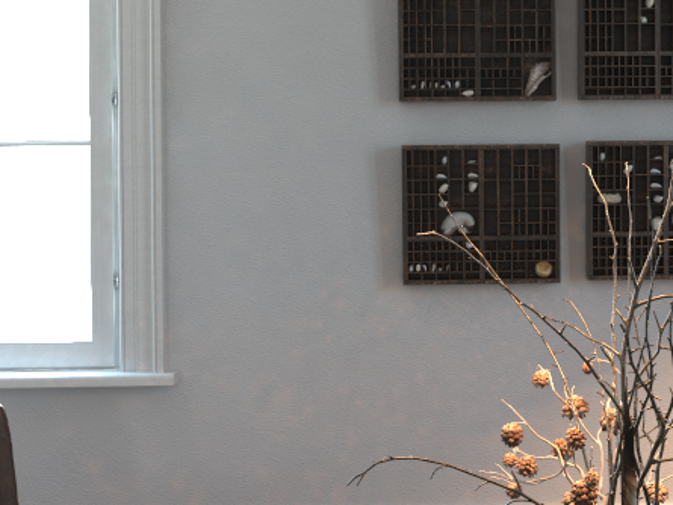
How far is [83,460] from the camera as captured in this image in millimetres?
4135

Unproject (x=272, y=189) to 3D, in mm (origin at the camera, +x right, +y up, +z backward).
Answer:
(-187, 189, -4050)

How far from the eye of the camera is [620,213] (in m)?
3.91

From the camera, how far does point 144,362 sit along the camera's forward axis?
4.09 m

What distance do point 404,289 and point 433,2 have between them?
0.86 m

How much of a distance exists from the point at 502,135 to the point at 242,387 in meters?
1.08

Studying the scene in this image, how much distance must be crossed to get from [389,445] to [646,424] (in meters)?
0.78

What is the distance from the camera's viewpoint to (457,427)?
4.05 meters

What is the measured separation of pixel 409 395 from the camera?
4054mm

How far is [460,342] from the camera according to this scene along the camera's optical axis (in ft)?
13.2

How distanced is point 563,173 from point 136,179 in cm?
127

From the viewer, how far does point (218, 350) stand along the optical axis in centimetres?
409

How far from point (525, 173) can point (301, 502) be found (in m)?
1.19

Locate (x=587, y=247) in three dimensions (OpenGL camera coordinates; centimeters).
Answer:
(75, 1, -394)

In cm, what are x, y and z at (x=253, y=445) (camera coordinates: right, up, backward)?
(-24, -57, -410)

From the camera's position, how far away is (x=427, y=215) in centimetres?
401

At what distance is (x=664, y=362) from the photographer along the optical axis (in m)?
3.99

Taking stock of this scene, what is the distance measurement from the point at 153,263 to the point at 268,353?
1.41ft
